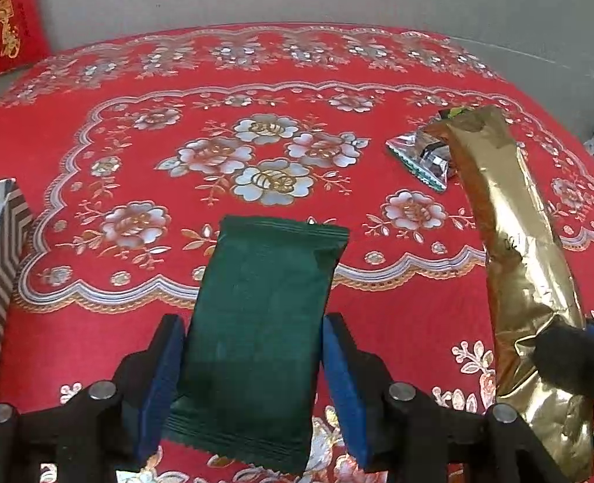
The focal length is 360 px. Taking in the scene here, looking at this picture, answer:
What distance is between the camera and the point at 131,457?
0.060m

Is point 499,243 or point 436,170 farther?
point 436,170

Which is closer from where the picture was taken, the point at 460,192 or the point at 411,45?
the point at 460,192

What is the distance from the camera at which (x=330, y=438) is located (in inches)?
5.73

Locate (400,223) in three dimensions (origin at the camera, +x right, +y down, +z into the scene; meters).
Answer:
(0.072, -0.012, 0.242)

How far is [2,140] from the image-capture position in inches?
11.58

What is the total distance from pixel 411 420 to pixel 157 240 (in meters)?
0.189

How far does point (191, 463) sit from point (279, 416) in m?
0.064

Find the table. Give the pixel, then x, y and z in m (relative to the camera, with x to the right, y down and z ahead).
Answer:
(115, 152), at (-0.157, -0.078, 0.277)

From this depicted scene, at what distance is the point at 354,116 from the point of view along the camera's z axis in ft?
1.114

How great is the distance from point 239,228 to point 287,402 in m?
0.069

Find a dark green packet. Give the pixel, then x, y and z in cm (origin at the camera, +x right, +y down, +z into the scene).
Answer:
(263,333), at (-1.1, 3.1, 11.7)

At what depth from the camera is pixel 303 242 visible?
0.137 meters

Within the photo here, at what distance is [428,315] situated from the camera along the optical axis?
19.4 centimetres

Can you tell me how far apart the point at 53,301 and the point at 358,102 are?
1.108ft

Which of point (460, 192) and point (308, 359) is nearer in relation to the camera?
point (308, 359)

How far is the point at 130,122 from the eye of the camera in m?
0.313

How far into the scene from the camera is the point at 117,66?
16.89 inches

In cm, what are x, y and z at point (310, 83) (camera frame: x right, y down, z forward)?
(1.9, -18.2, 38.9)
